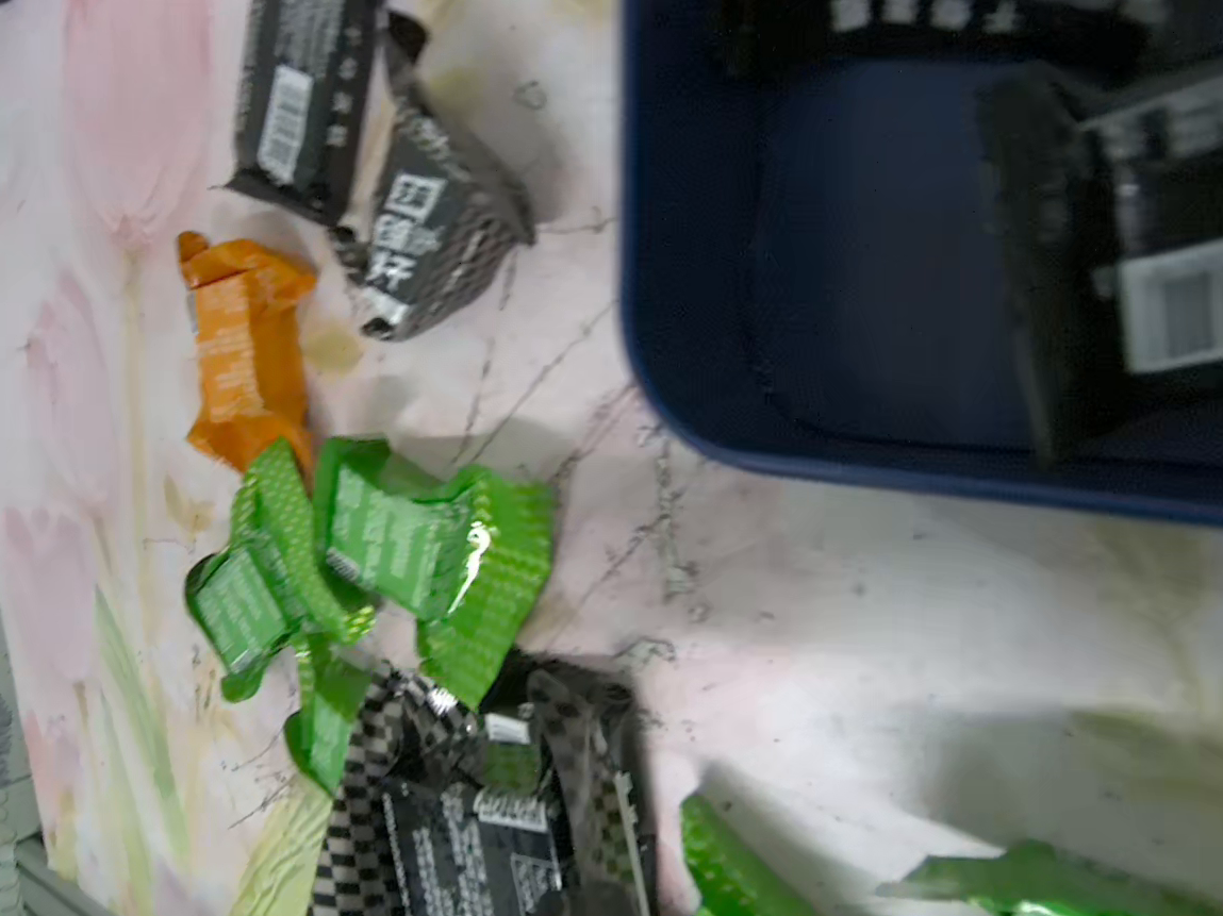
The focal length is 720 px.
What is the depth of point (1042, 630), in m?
0.129
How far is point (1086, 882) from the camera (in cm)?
12.2
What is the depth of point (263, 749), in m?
0.289
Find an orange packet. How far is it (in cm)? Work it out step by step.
Pixel: (248, 289)
Opposite edges: (245, 468), (246, 240)
Size in pixels = √((246 - 245)² + (468 - 240)²) = 228 px
Real size ≈ 7.0 cm
Distance from the camera = focal length × real size / size in pixels = 720 × 7.0 / 228 = 22.1 cm
